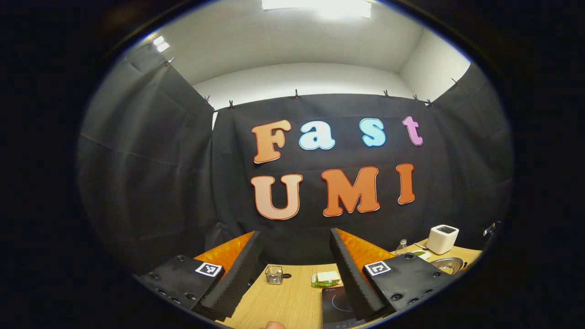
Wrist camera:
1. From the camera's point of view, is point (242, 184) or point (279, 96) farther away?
point (279, 96)
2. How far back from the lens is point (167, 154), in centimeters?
52.2
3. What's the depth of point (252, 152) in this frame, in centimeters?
97.1
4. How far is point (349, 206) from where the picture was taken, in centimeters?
76.0
